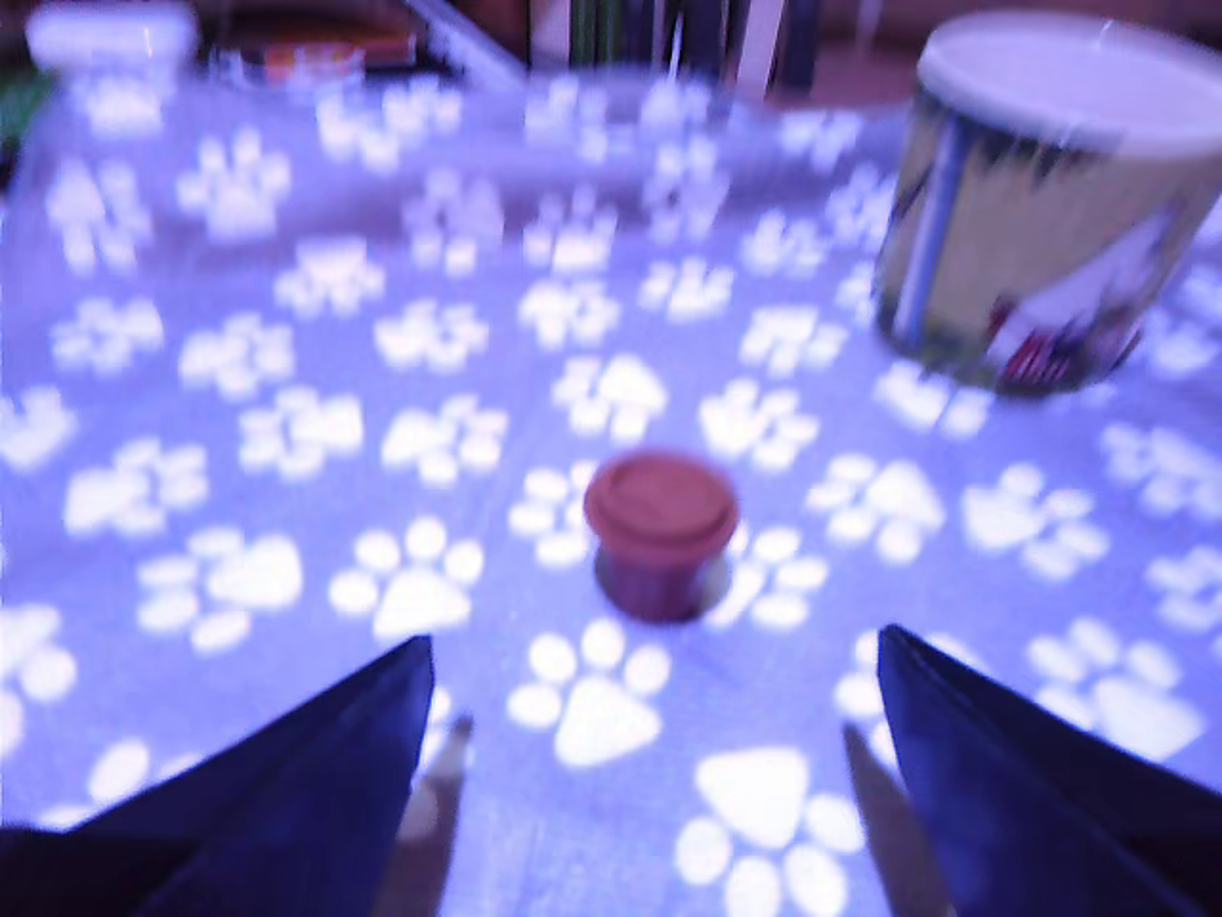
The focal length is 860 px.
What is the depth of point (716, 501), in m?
0.170
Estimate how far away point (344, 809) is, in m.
0.098
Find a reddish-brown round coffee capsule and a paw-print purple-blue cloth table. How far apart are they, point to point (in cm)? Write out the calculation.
Reddish-brown round coffee capsule: at (659, 532), depth ≈ 16.3 cm
Paw-print purple-blue cloth table: at (247, 383), depth ≈ 24.0 cm
Difference across the image ≈ 11.6 cm
Depth difference = 24.0 − 16.3 = 7.7 cm
Distance = √(difference across the image² + depth difference²) = √(11.6² + 7.7²) = 13.9 cm
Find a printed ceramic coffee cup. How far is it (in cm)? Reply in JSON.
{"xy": [1043, 203], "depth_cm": 20.6}
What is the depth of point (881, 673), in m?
0.126
